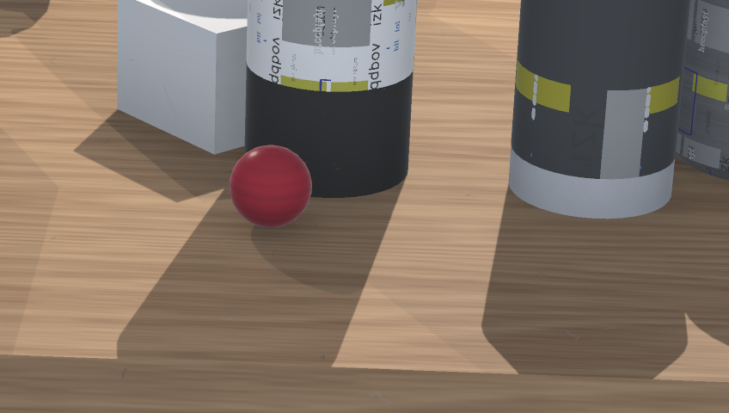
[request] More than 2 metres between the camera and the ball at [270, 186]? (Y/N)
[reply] N
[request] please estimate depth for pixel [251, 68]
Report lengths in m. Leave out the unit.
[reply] 0.84
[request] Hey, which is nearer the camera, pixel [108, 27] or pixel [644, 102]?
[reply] pixel [644, 102]
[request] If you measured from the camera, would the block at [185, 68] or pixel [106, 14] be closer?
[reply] block at [185, 68]
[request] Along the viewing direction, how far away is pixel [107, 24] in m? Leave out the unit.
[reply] 1.01
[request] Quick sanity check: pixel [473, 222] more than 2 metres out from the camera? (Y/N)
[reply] N
